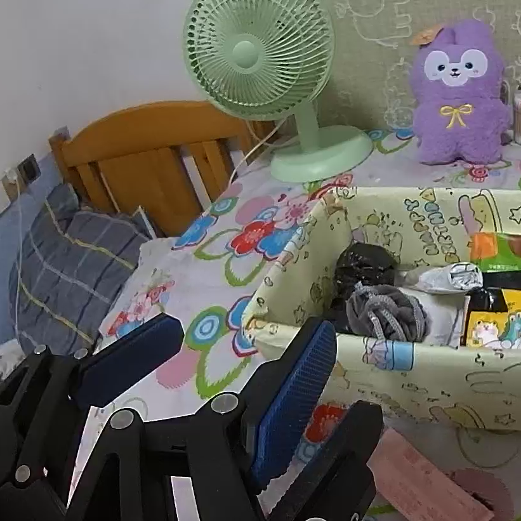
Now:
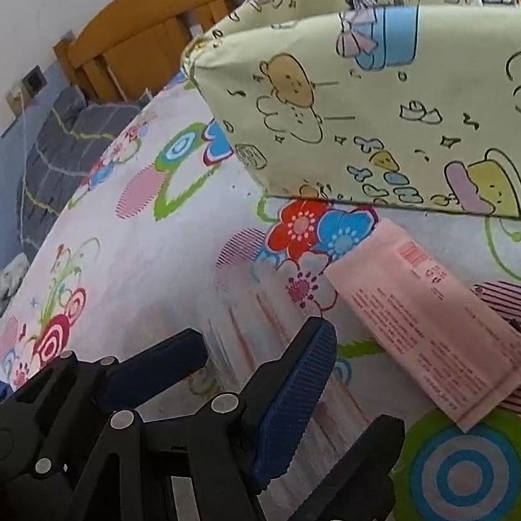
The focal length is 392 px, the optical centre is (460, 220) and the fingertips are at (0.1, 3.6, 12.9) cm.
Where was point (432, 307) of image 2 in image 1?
[426, 488]
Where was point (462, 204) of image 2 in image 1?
[441, 422]
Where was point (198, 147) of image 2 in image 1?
[225, 334]
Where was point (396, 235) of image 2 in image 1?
[399, 442]
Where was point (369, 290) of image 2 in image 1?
[385, 477]
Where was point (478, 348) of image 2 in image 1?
[455, 511]
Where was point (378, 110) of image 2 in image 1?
[388, 385]
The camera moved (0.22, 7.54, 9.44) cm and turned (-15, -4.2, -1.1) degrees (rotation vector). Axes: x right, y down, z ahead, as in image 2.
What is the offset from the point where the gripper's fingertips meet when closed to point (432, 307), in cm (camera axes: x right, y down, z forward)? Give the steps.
In image 1: (426, 488)
Lens distortion: too large to triangulate
Depth by eye ≈ 14.1 cm
Right of the camera = (x - centre x) · depth / focal length = (432 - 460) · 14.1 / 392 = -1.0 cm
Down from the camera = (y - centre y) · depth / focal length = (307 - 220) · 14.1 / 392 = 3.1 cm
From the fingertips = (right, down, depth) - fingertips = (-1.0, 3.1, 14.1) - (0.1, 3.6, 12.9) = (-1.1, -0.5, 1.2) cm
Between the fingers? maybe
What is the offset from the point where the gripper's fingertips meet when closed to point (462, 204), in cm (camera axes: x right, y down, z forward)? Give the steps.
In image 1: (441, 422)
Lens distortion: too large to triangulate
Depth by eye ≈ 16.9 cm
Right of the camera = (x - centre x) · depth / focal length = (462 - 460) · 16.9 / 392 = 0.1 cm
Down from the camera = (y - centre y) · depth / focal length = (204 - 220) · 16.9 / 392 = -0.7 cm
From the fingertips = (right, down, depth) - fingertips = (0.1, -0.7, 16.9) - (0.1, 3.6, 12.9) = (0.0, -4.3, 4.0) cm
Between the fingers? no
